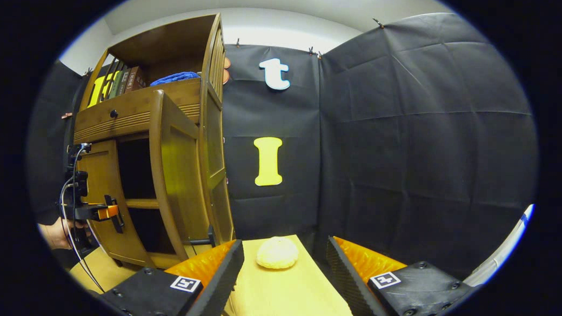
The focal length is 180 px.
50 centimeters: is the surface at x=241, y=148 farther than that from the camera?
Yep

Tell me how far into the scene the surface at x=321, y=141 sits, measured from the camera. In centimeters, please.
111.1

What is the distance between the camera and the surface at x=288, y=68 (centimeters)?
102.0

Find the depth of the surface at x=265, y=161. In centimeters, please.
100.3

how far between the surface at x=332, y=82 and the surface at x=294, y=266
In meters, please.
1.172

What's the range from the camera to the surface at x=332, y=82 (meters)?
0.980

